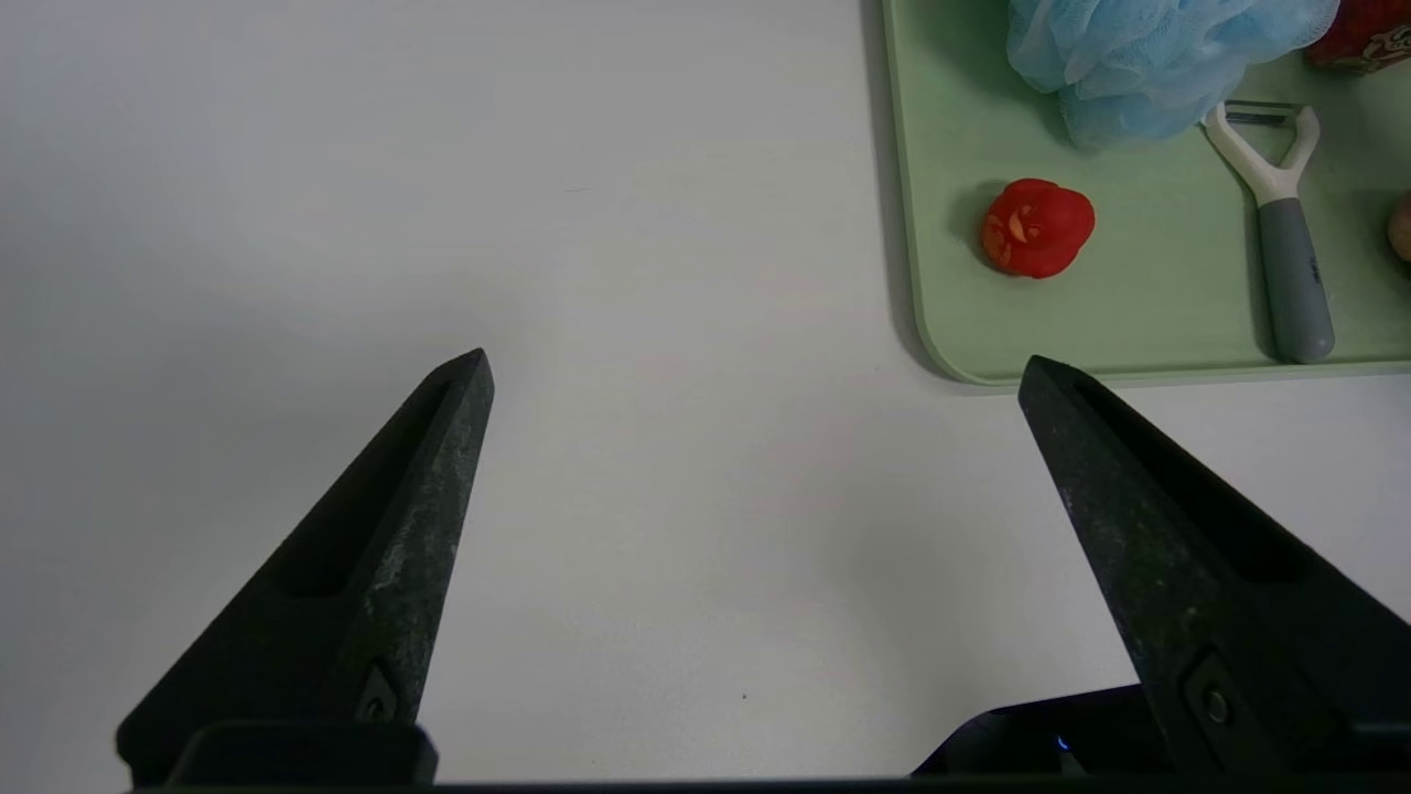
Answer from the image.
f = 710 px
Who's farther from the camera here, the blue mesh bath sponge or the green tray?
green tray

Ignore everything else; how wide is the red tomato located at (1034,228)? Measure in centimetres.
4.4

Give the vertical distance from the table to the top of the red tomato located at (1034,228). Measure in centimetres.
2.8

